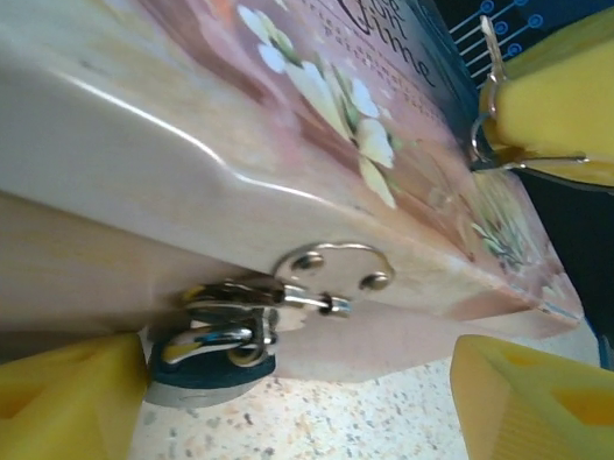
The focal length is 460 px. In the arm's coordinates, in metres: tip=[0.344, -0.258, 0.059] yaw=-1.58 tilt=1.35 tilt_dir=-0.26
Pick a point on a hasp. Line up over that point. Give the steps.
Hasp: at (336, 262)
Spot straight below the gripper: (297, 358)
Offset right in the image ≈ -0.022 m (measured in the arm's xy plane; from this camera angle, the point appears right of the landing spot)
Offset up in the image ≈ -0.002 m
Image right, in the arm's axes = (cos(yaw), sin(yaw)) = (cos(-1.58), sin(-1.58)) = (-0.009, -1.000)
Image up, in the arm's axes = (-sin(yaw), cos(yaw)) = (1.000, -0.009)
Move = offset right × image right + offset up × image up = -0.022 × (-0.009, -1.000) + (-0.002) × (1.000, -0.009) = (-0.002, 0.022) m
New position = tip + move = (0.344, -0.258) + (-0.002, 0.022) = (0.342, -0.236) m
Distance to move = √((-0.002)² + 0.022²) = 0.022 m
Lined up already (within 0.02 m)? 0.022 ≥ 0.02, so no
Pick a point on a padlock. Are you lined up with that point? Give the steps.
Padlock: at (212, 358)
Spot straight below the gripper: (297, 358)
Offset right in the image ≈ -0.017 m
Offset up in the image ≈ -0.004 m
Image right, in the arm's axes = (cos(yaw), sin(yaw)) = (cos(-1.58), sin(-1.58)) = (-0.009, -1.000)
Image up, in the arm's axes = (-sin(yaw), cos(yaw)) = (1.000, -0.009)
Move = offset right × image right + offset up × image up = -0.017 × (-0.009, -1.000) + (-0.004) × (1.000, -0.009) = (-0.004, 0.017) m
New position = tip + move = (0.344, -0.258) + (-0.004, 0.017) = (0.340, -0.241) m
Distance to move = √((-0.004)² + 0.017²) = 0.017 m
Lined up (within 0.02 m)? 0.017 < 0.02, so yes
